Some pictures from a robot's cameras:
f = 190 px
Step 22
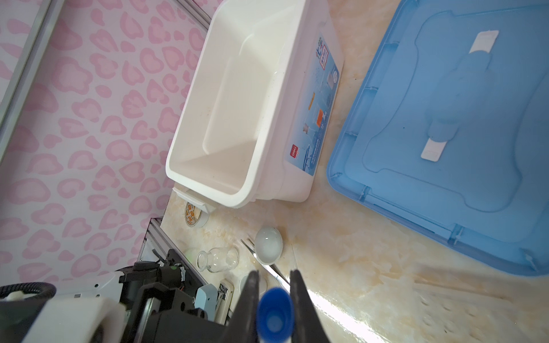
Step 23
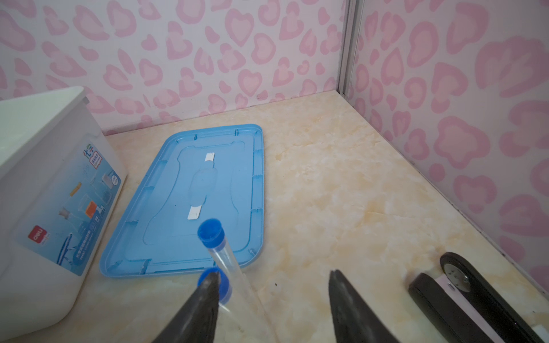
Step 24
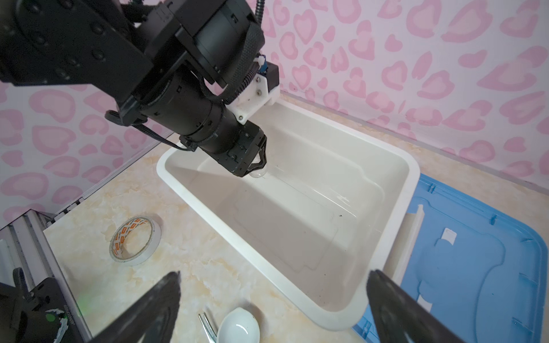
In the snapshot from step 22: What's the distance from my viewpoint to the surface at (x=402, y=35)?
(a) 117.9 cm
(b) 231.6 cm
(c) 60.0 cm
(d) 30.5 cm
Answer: d
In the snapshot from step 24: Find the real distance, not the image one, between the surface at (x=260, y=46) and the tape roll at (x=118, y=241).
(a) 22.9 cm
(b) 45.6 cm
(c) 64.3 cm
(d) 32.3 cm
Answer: b
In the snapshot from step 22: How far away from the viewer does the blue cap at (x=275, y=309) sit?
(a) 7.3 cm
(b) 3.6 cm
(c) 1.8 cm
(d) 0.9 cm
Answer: a
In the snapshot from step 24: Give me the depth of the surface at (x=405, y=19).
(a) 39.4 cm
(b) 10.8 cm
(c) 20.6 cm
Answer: a
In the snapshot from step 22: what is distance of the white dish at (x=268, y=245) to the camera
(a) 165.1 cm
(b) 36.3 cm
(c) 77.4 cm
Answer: b
